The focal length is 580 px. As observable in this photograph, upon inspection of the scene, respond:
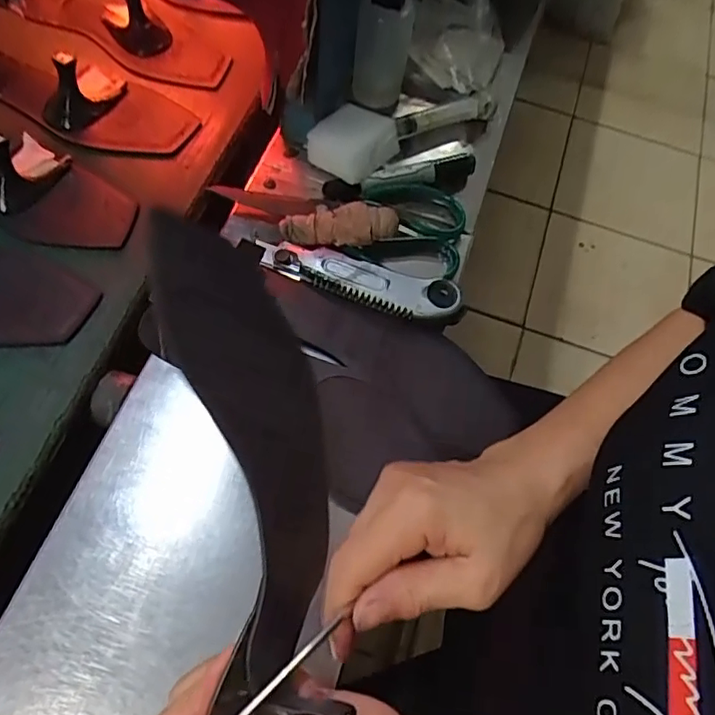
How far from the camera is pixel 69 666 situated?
32.9cm

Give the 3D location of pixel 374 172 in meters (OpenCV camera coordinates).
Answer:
(0.015, -0.161, 0.502)

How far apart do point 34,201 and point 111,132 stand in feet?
0.336

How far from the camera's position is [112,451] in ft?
1.270

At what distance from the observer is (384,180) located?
19.53 inches

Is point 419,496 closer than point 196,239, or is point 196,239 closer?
point 419,496

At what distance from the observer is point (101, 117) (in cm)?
53.8

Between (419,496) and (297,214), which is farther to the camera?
(297,214)

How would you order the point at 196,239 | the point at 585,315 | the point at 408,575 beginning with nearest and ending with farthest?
1. the point at 408,575
2. the point at 196,239
3. the point at 585,315

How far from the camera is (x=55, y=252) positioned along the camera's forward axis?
0.469m

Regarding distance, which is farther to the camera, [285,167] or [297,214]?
[285,167]

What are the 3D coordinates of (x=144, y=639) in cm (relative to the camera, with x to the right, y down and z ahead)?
(-12.5, 16.6, 33.8)

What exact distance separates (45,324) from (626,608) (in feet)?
1.398

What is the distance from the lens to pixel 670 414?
25.4 cm

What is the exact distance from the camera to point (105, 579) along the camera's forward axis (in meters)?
0.351

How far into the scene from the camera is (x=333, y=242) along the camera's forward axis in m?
0.462

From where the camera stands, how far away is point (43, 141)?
1.669 ft

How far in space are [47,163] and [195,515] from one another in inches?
13.31

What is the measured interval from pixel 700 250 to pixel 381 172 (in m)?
1.589

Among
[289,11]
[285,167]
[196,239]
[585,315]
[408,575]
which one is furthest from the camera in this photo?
[585,315]

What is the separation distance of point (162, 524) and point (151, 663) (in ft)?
0.256

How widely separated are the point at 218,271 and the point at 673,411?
9.02 inches

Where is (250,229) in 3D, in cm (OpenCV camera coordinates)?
(-9.1, -10.9, 48.8)
